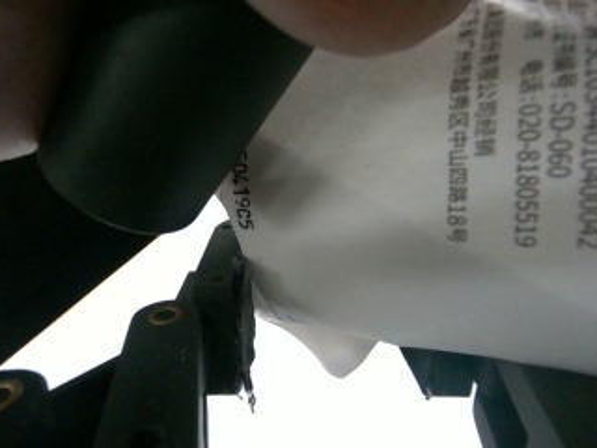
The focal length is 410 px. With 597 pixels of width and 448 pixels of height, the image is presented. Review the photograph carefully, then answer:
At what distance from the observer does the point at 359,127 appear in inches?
2.64

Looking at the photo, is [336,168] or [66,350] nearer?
[336,168]

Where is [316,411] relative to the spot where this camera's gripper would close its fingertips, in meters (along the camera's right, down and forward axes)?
(0.004, 0.097, 0.112)

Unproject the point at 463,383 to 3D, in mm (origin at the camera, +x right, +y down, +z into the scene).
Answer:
(31, 30, 76)

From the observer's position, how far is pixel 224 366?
0.255 ft

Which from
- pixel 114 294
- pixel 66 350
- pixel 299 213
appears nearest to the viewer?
pixel 299 213

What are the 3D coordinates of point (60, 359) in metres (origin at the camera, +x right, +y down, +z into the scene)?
(-0.204, 0.116, 0.340)

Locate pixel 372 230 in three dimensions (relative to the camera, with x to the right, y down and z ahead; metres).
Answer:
(0.012, 0.001, 0.067)

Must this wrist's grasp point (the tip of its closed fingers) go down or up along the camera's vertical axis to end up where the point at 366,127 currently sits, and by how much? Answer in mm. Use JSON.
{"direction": "up", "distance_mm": 22}

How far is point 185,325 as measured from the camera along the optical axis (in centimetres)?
7.0

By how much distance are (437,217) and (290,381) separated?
0.212 meters

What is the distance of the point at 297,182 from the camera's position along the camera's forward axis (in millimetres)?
73

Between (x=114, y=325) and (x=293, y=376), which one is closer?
(x=293, y=376)

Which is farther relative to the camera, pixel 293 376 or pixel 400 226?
pixel 293 376

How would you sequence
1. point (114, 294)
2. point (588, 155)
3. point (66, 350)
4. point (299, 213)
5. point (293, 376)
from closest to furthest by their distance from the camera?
point (588, 155) → point (299, 213) → point (293, 376) → point (66, 350) → point (114, 294)

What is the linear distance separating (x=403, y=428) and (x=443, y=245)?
17.2 centimetres

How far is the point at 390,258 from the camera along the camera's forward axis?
67 millimetres

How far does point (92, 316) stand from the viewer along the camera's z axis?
0.387 metres

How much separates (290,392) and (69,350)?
0.224 m

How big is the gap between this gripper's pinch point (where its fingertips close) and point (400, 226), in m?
0.050

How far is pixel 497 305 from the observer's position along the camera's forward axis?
6.1 centimetres

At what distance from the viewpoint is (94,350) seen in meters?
0.338

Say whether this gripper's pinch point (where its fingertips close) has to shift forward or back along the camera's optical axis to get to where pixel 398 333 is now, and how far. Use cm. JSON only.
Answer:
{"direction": "back", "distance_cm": 4.1}

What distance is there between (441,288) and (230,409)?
215mm

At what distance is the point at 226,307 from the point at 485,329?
0.144ft

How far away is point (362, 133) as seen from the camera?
2.63 inches
